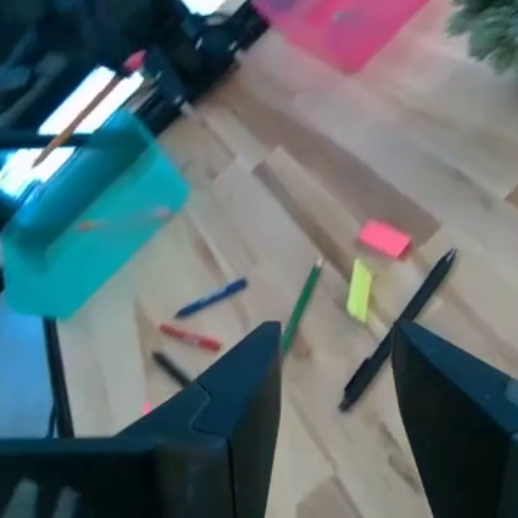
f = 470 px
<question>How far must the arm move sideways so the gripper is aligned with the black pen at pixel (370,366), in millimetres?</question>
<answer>right: 42 millimetres</answer>
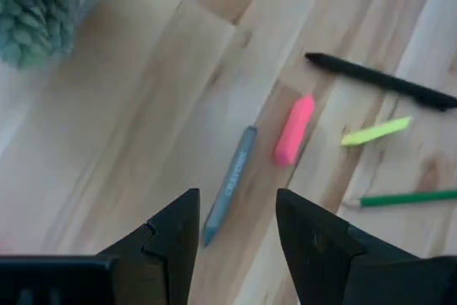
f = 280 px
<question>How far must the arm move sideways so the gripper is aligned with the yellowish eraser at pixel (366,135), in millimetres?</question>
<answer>right: 98 millimetres</answer>
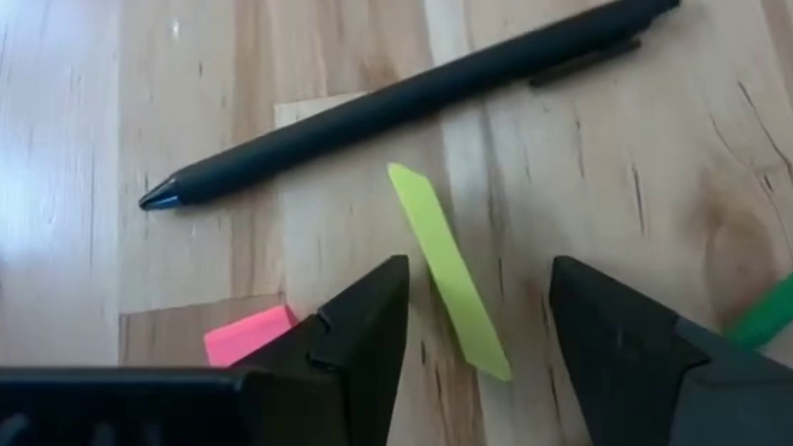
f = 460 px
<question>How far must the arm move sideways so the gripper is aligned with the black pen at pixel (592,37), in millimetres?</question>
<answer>right: 25 millimetres</answer>
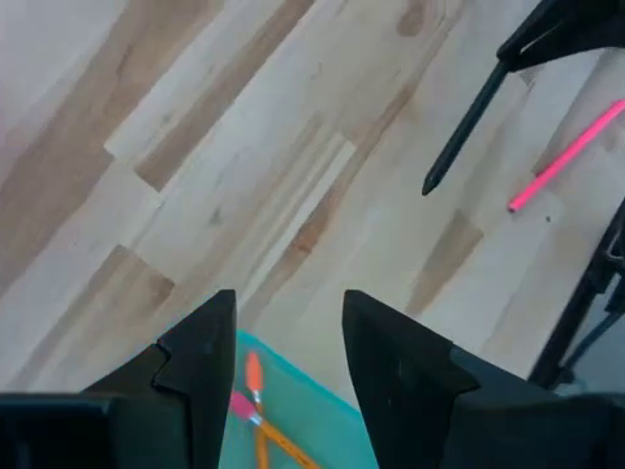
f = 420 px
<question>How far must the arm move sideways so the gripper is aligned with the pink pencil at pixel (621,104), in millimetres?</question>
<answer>right: 311 millimetres</answer>
